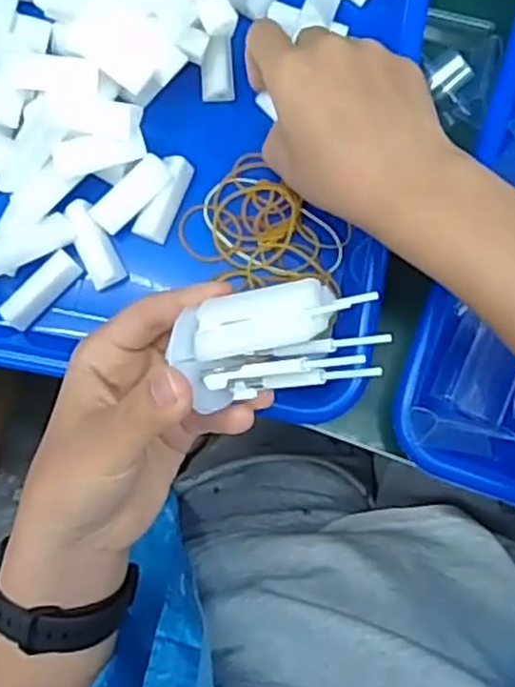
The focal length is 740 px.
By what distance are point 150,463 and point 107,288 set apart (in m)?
0.111

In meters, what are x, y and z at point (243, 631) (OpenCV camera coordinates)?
(-0.008, 0.166, 0.446)

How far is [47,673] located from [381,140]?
0.282 m

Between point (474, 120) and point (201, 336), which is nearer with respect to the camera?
point (201, 336)

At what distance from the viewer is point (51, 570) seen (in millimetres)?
317

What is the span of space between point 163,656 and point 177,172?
23.3 cm

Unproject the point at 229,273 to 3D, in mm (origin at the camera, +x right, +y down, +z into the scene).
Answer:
(-15, -38, 392)

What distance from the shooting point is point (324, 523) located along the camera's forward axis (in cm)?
52.8

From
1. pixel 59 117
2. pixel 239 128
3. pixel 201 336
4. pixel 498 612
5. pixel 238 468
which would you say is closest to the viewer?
pixel 201 336

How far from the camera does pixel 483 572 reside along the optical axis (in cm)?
48.5

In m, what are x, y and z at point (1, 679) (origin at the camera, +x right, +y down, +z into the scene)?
(-0.113, 0.147, 0.341)

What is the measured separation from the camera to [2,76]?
369 millimetres

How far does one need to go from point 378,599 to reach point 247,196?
0.800 feet

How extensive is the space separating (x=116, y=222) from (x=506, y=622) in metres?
0.329

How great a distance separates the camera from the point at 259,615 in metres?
0.441

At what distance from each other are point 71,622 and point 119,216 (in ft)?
0.632

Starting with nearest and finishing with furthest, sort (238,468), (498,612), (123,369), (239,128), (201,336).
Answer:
(201,336), (123,369), (239,128), (498,612), (238,468)

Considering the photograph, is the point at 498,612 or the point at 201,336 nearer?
the point at 201,336

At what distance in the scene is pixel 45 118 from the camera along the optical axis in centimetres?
35.5

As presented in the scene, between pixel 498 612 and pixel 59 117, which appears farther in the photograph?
pixel 498 612

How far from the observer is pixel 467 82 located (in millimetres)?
389

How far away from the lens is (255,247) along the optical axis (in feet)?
1.277

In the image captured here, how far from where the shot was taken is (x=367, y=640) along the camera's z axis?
1.290 ft
